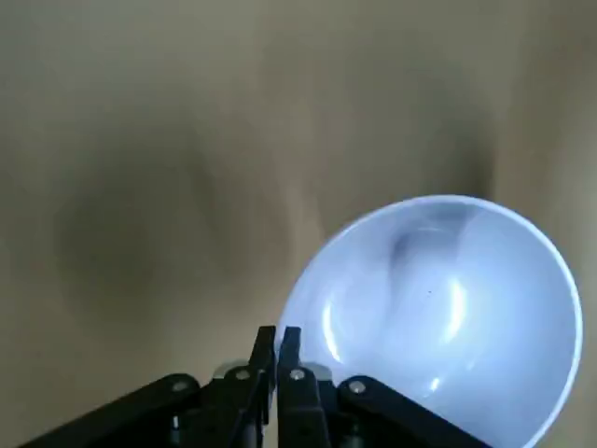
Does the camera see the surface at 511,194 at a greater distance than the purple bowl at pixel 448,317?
yes
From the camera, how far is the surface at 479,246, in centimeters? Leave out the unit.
15.4
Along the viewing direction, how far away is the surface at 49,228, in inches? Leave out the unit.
8.4
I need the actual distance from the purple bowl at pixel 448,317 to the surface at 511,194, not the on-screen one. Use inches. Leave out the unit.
5.8
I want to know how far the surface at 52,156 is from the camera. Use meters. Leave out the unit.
0.206
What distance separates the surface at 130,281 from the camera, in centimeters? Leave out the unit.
23.3
